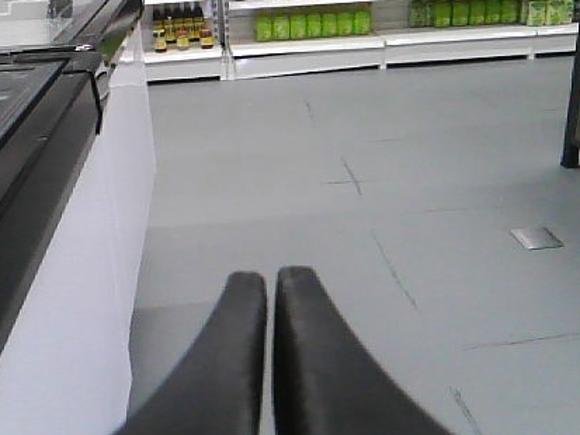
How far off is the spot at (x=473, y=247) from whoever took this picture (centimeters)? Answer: The camera is 210.2 cm from the spot at (x=473, y=247).
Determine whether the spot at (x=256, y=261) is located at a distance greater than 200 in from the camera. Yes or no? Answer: No.
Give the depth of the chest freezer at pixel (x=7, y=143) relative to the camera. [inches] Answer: 23.3 in or so.
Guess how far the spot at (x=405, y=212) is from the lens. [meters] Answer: Close to 2.318 m.
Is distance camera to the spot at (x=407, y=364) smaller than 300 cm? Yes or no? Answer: Yes.
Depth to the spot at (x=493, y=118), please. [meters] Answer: Roughly 3.156 m from the viewpoint.
